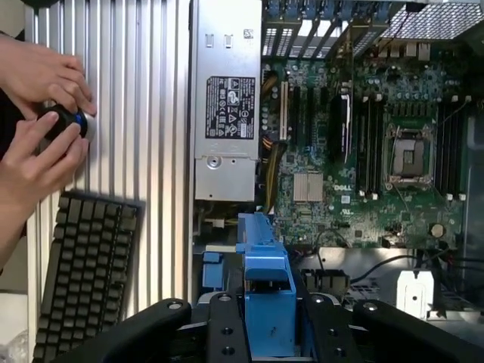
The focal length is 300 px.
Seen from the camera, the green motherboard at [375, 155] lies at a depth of 0.451 m.
